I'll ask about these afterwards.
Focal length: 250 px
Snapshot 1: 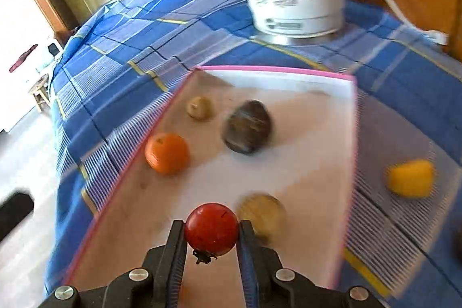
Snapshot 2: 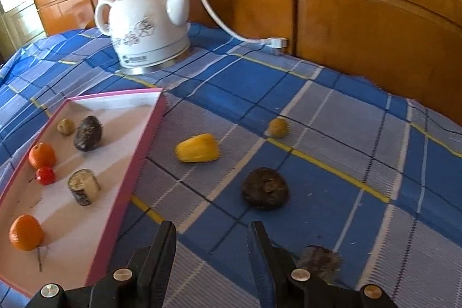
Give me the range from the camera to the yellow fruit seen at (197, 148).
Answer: Around 26.2 cm.
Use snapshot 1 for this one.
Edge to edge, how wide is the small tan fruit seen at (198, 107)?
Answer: It's about 2.9 cm across.
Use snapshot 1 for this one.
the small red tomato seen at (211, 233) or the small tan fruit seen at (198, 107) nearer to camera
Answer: It's the small red tomato.
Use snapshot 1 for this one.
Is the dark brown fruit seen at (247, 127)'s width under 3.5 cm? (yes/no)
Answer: No.
